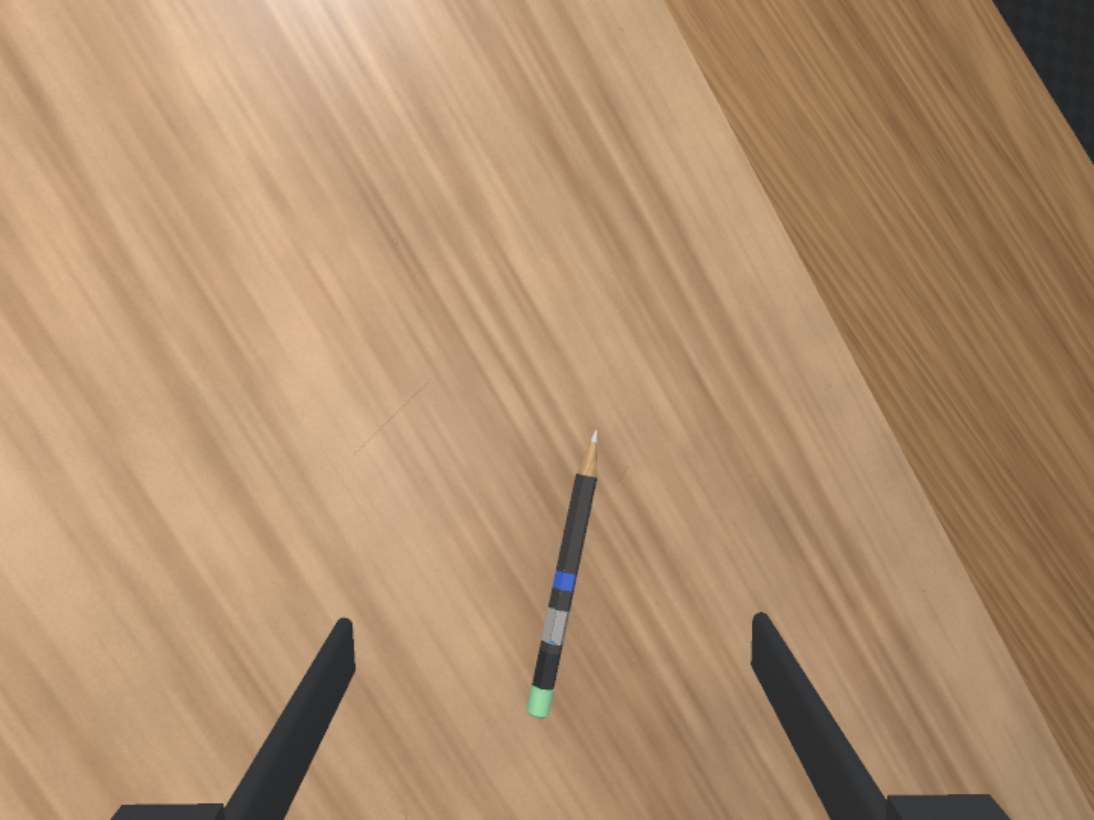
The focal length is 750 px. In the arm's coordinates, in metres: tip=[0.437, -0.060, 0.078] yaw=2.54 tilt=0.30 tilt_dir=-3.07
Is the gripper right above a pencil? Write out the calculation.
Pencil: pixel (564, 585)
Spot straight below the gripper: (495, 574)
Error right in the picture ≈ 0.020 m
Error up in the picture ≈ -0.003 m
Picture right, in the arm's axes = (cos(yaw), sin(yaw)) = (cos(2.54), sin(2.54)) = (-0.824, 0.566)
Picture up, in the arm's axes = (-sin(yaw), cos(yaw)) = (-0.566, -0.824)
Move = error right × picture right + error up × picture up = 0.020 × (-0.824, 0.566) + (-0.003) × (-0.566, -0.824) = (-0.015, 0.014) m
Goal = tip + move = (0.437, -0.060) + (-0.015, 0.014) = (0.422, -0.046) m
Length of the move = √((-0.015)² + 0.014²) = 0.021 m
Lined up (within 0.02 m)? 0.021 ≥ 0.02, so no
